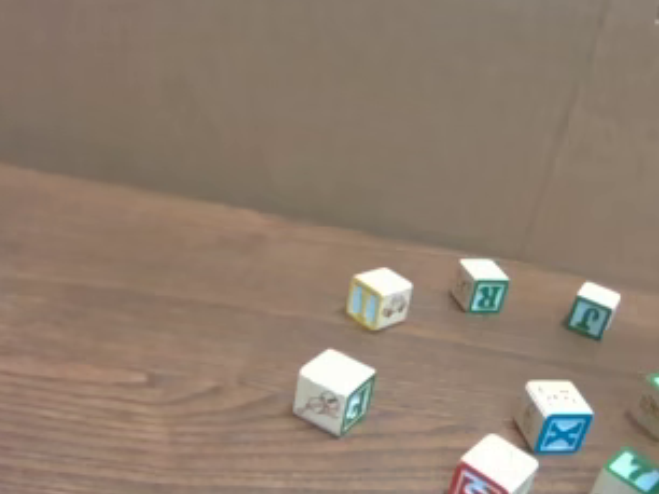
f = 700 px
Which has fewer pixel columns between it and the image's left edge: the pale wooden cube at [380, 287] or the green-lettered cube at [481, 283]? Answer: The pale wooden cube.
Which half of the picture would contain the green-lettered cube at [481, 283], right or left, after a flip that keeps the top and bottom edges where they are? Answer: Left.
